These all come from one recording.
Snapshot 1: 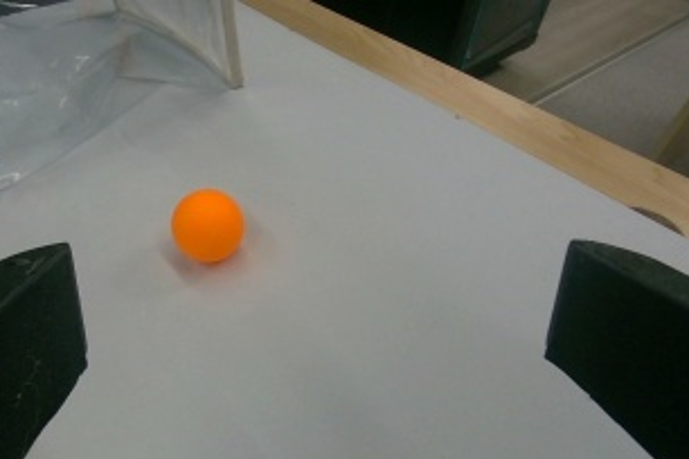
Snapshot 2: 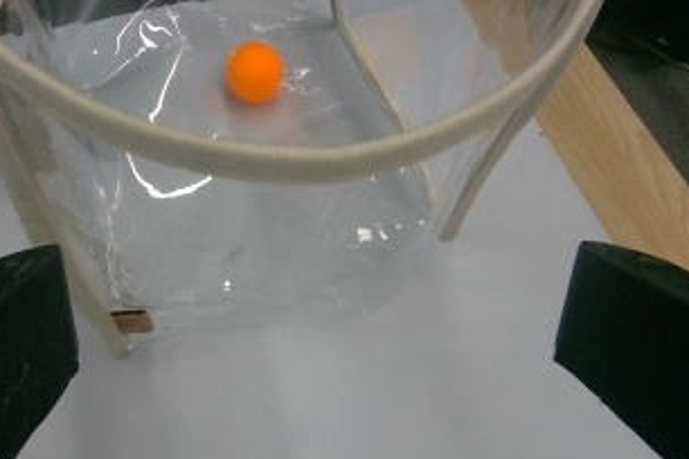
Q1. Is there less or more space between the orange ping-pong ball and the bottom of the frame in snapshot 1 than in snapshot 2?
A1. less

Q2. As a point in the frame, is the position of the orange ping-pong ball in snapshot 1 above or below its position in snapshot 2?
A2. below

